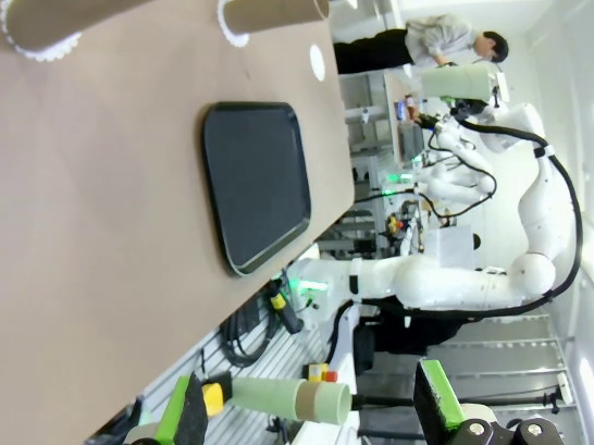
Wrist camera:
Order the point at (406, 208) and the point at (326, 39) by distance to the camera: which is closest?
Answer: The point at (326, 39), it seems.
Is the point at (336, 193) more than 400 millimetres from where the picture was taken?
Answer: yes
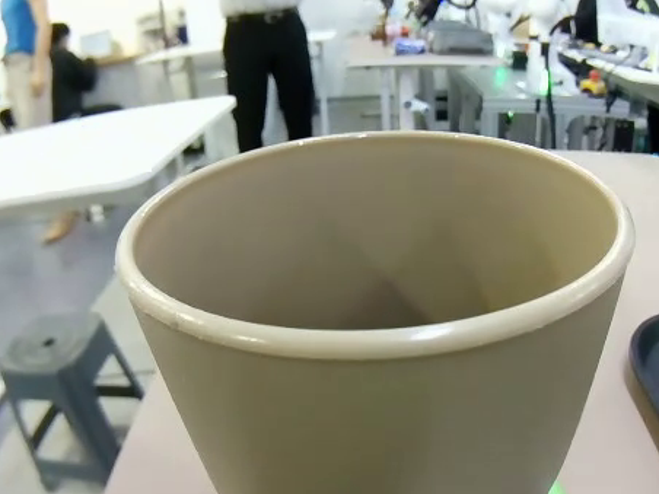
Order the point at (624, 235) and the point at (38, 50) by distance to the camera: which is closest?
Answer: The point at (624, 235), it seems.
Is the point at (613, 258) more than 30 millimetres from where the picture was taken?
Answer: yes
